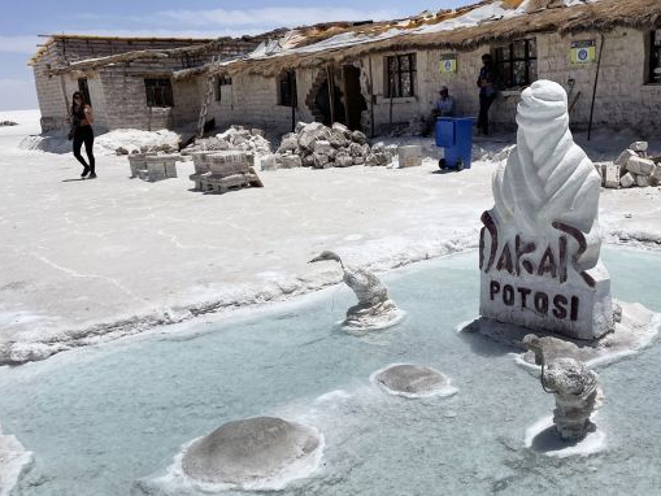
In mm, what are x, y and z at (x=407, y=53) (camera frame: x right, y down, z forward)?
(1924, -4870, 17121)

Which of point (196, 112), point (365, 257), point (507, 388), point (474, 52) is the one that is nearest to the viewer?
point (507, 388)

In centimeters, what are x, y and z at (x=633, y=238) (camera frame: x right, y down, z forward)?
(326, -11, 733)

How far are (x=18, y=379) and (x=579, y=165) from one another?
4.13 metres

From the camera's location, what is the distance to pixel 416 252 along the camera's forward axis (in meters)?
7.09

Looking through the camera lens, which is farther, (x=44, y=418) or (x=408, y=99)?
(x=408, y=99)

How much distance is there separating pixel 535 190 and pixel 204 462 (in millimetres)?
2803

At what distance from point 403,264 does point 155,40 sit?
25.4 metres

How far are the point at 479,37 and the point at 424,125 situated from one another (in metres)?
2.85

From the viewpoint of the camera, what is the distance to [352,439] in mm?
3782

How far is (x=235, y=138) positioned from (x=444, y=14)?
22.1ft

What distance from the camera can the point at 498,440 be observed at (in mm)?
3678

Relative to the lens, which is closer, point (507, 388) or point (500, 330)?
point (507, 388)

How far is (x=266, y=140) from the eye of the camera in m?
20.3

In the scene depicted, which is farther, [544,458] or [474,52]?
[474,52]

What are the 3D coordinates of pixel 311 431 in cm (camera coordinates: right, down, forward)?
(-11, 104, 387)

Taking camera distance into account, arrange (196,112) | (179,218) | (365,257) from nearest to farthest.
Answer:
1. (365,257)
2. (179,218)
3. (196,112)

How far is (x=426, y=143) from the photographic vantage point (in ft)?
50.8

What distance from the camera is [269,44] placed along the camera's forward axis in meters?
24.2

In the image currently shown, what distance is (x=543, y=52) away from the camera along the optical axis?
14094 millimetres

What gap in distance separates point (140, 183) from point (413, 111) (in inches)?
280

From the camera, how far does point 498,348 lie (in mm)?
4867

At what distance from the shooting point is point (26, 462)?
3772mm
